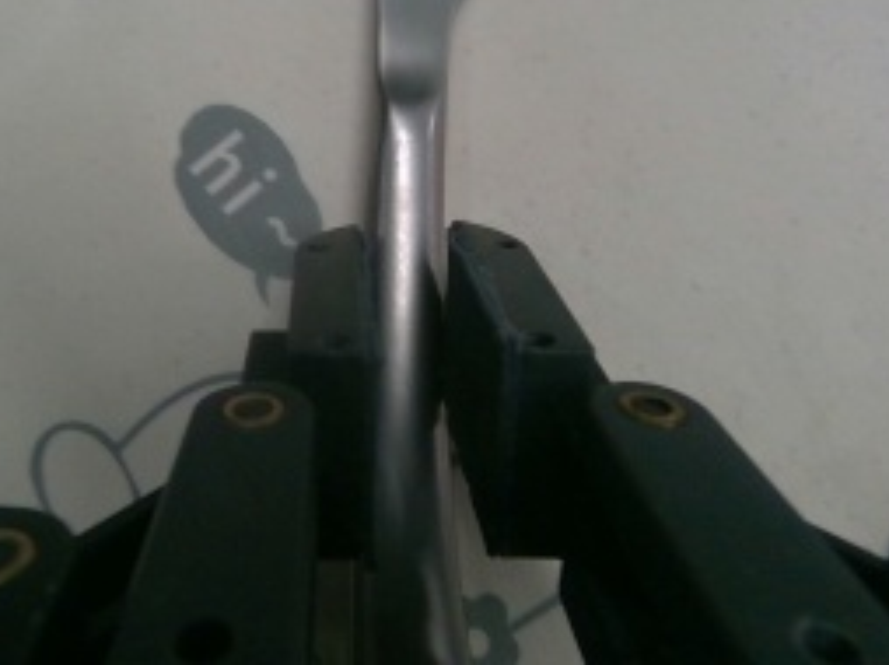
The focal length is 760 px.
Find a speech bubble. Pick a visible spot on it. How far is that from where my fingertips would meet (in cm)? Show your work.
Where the fingertips would meet: at (394, 302), depth ≈ 11.2 cm
Speech bubble: at (246, 194), depth ≈ 11.9 cm
Forward = object depth - fingertip depth = 11.9 - 11.2 = 0.7 cm
Right of the fingertips ≈ -2.3 cm
Down from the fingertips ≈ -1.6 cm
Total distance = √(forward² + right² + down²) = √(0.7² + (-2.3)² + (-1.6)²) = 2.9 cm
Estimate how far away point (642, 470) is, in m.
0.062
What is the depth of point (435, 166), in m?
0.112
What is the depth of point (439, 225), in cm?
9.7
